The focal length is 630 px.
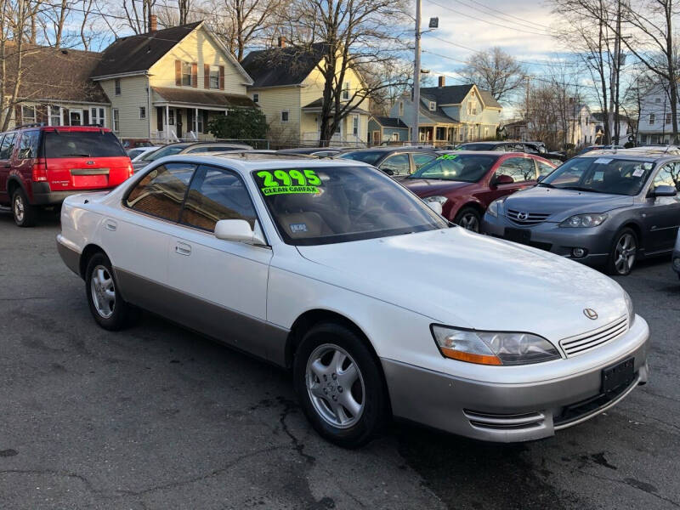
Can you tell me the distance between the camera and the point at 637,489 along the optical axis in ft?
10.3

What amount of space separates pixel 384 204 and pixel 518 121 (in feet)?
214

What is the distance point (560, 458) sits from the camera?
3.44 m

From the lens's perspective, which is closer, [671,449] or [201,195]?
[671,449]

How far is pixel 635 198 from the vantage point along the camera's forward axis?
8.20m

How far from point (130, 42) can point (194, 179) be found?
144 feet

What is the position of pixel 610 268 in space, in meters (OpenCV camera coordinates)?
(3.36, 0.16, 7.80)

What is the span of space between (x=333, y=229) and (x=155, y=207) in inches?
65.9

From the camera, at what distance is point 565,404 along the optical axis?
3.04 meters

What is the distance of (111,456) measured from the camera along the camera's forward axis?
11.1 ft

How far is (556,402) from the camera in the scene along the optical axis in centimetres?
300

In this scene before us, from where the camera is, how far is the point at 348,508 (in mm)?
2938

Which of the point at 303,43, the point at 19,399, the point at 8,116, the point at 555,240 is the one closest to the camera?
the point at 19,399

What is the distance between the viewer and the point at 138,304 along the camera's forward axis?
16.5 feet

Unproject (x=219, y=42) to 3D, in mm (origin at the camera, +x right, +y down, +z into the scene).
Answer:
(-8168, -14459, 42625)

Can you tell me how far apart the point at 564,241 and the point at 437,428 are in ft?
17.1

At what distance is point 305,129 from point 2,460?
43.8 m

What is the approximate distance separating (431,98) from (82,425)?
70.6m

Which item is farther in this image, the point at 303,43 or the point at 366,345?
the point at 303,43

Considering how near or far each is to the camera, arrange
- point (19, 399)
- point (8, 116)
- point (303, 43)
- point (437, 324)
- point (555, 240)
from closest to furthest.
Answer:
point (437, 324), point (19, 399), point (555, 240), point (8, 116), point (303, 43)

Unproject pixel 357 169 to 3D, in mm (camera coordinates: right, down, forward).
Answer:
(134, -655, 4812)

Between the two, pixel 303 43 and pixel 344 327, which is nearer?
pixel 344 327

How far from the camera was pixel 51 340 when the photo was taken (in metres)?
5.26
